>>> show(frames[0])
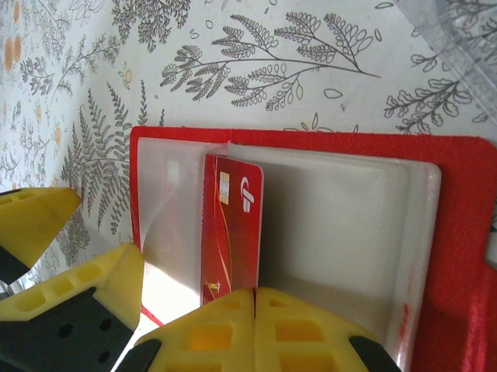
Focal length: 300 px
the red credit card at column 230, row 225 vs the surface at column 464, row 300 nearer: the surface at column 464, row 300
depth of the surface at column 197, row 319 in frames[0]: 2.8 in
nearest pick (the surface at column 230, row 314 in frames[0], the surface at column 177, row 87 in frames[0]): the surface at column 230, row 314 in frames[0]
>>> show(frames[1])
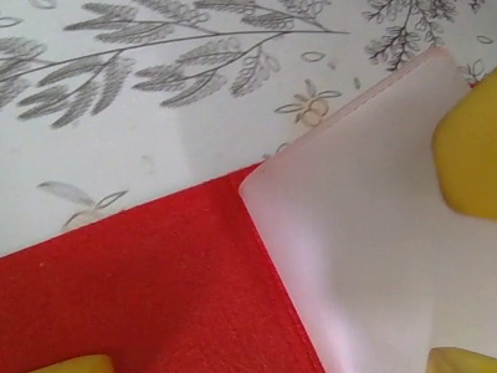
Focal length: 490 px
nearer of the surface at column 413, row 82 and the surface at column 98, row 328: the surface at column 98, row 328
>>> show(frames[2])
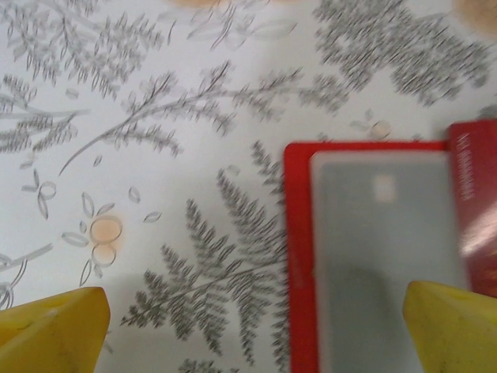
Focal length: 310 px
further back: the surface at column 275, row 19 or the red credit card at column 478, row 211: the surface at column 275, row 19
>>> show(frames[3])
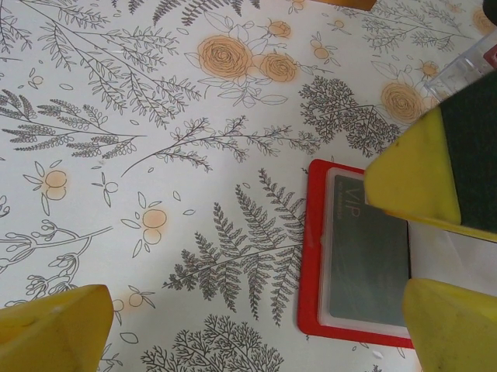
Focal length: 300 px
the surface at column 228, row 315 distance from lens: 6.3 in
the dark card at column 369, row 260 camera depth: 7.1 in
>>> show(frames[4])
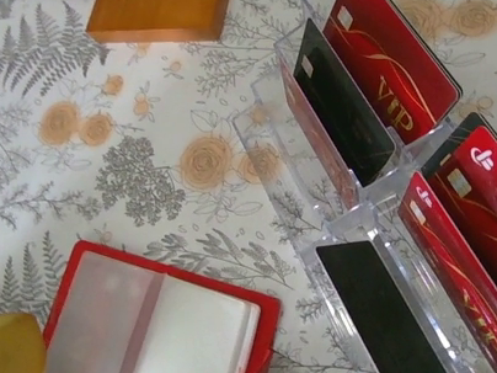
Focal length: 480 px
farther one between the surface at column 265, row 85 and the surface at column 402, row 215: the surface at column 265, row 85
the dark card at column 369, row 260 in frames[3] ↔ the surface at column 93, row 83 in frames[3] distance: 8.0 in
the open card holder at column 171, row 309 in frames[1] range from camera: 4.1 in
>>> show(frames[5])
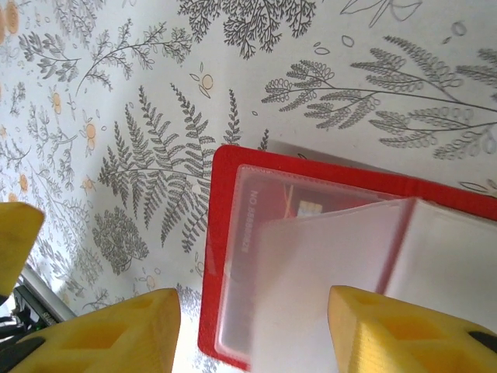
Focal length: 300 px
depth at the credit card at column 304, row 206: 4.6 in
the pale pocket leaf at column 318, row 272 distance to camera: 4.7 in
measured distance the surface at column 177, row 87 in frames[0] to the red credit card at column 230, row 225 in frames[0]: 3.2 in
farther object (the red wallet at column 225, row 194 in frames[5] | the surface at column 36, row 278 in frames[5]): the surface at column 36, row 278 in frames[5]
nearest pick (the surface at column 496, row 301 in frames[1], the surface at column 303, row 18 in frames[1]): the surface at column 496, row 301 in frames[1]
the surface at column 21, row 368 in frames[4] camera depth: 3.6 in
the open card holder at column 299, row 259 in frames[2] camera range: 4.9 in
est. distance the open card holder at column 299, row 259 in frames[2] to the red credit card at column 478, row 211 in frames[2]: 3.0 in
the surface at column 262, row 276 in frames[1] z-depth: 4.4 in
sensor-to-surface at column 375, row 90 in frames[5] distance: 4.3 in
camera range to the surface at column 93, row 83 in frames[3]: 7.5 in
